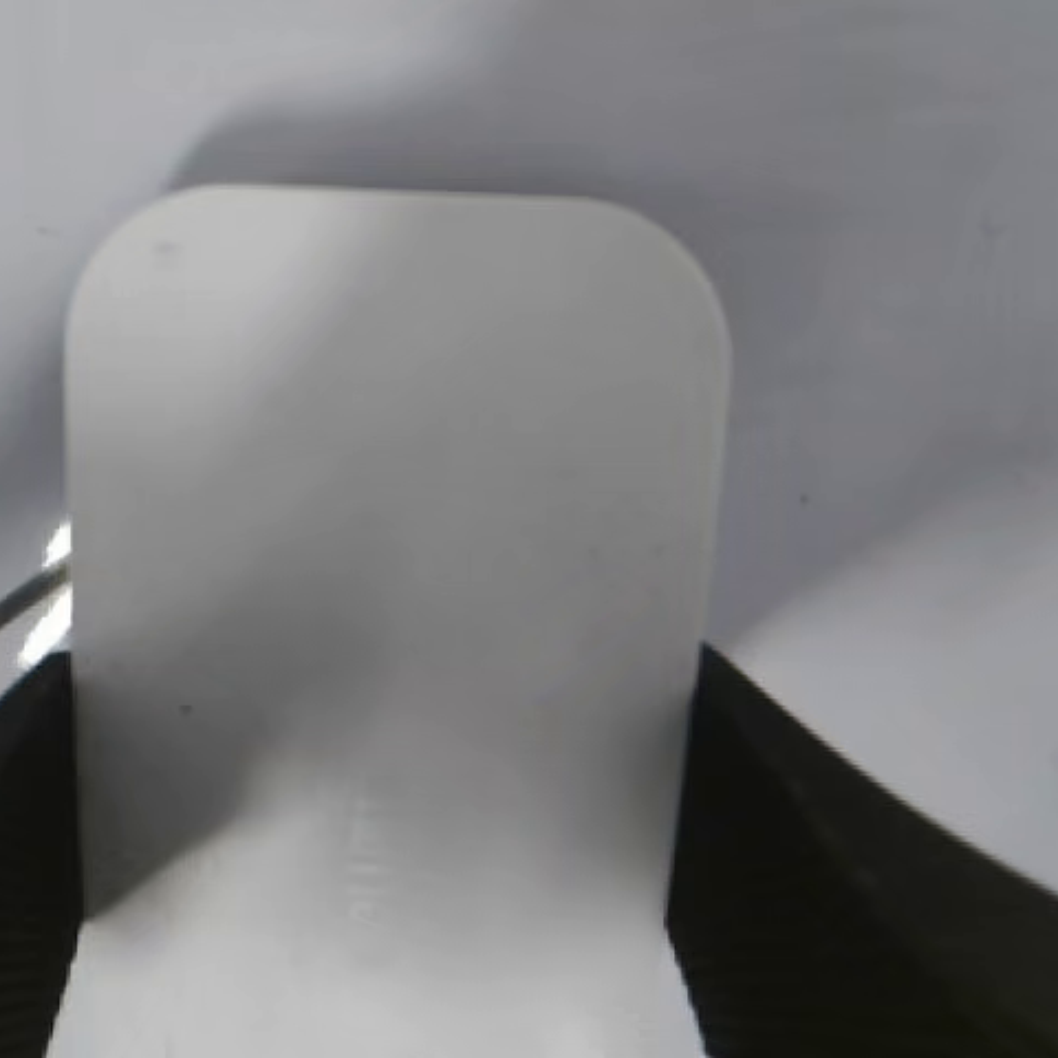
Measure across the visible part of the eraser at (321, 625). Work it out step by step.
True size ~ 6.3 cm
Endpoints: (74, 620), (702, 633)
Size in pixels = sqrt((702 - 74)**2 + (633 - 620)**2) = 628 px
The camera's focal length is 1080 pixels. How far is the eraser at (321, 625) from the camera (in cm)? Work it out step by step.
Depth = focal length * true size / size in pixels = 1080 * 6.3 / 628 = 10.8 cm
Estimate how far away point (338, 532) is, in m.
0.11
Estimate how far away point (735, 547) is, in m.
0.14
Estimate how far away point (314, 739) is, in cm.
11.3
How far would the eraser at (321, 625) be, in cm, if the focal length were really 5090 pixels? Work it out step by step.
Depth = focal length * true size / size in pixels = 5090 * 6.3 / 628 = 51.1 cm
